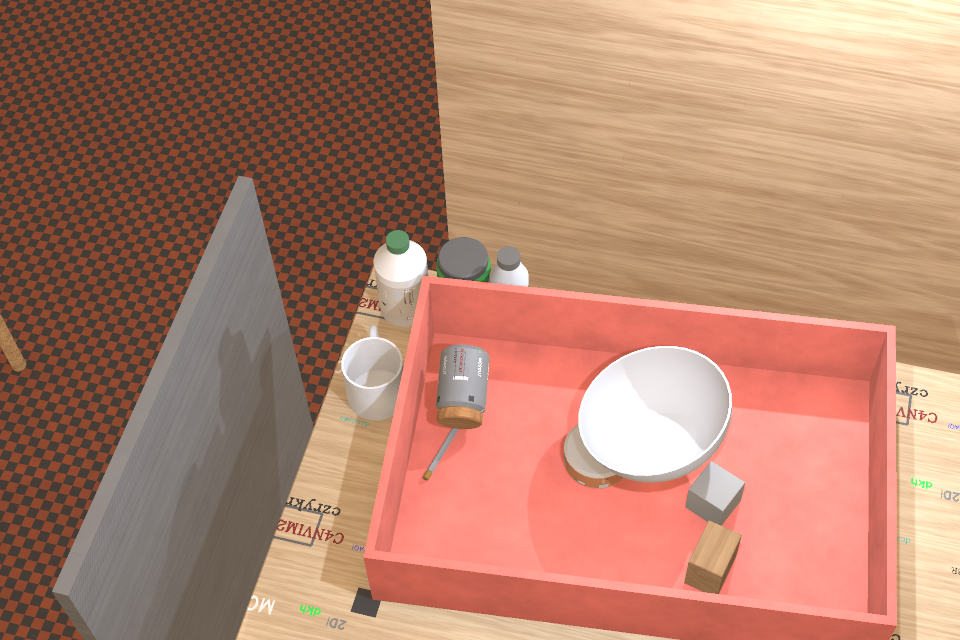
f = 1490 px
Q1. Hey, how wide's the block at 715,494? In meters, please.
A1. Around 0.06m.

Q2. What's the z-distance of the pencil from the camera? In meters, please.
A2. Around 1.90m.

